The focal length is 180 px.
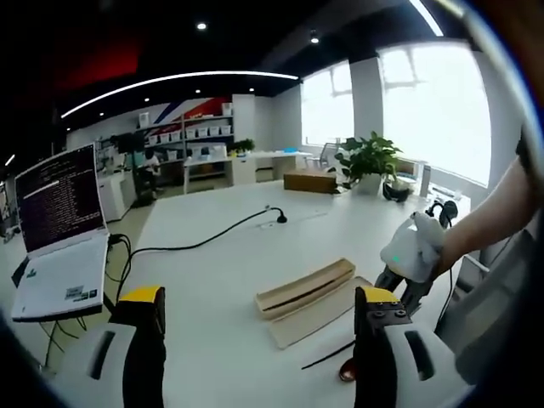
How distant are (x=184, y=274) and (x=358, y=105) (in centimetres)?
333.4

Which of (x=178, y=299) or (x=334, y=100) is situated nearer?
(x=178, y=299)

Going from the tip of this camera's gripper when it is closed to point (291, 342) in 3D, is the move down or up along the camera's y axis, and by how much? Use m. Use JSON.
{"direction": "down", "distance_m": 0.173}

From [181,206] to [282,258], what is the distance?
25.57 inches

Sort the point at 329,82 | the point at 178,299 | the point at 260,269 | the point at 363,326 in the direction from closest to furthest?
the point at 363,326 < the point at 178,299 < the point at 260,269 < the point at 329,82

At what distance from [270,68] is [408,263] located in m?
5.186

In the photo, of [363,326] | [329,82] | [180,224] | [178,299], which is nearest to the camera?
[363,326]

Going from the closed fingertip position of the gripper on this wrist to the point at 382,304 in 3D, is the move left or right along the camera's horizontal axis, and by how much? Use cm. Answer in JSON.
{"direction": "right", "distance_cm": 6.8}

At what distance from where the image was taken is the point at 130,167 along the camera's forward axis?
10.847ft

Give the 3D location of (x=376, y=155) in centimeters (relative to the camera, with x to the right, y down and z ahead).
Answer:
(61.1, -29.0, 85.9)

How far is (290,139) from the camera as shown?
17.214 feet

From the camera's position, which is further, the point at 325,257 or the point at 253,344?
the point at 325,257

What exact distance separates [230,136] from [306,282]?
5.792 meters

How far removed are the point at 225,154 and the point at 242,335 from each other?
11.061 ft

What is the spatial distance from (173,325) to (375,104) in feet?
10.675

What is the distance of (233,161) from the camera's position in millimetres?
2993

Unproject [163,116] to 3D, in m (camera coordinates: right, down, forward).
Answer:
(-3.542, -3.056, 4.787)

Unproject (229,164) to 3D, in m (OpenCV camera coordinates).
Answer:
(-0.703, -0.782, 3.191)

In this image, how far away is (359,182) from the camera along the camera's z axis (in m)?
0.967

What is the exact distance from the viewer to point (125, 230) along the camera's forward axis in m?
2.238

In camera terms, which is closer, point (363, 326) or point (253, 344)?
point (363, 326)

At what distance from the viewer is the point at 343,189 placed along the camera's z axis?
3.149 ft

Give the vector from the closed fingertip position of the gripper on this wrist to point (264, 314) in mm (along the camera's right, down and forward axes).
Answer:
(-4, 145, 164)

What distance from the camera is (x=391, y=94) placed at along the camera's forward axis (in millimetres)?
1879

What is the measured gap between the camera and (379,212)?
0.702 m

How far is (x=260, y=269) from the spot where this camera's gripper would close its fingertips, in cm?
31.3

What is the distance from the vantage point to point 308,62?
3.207m
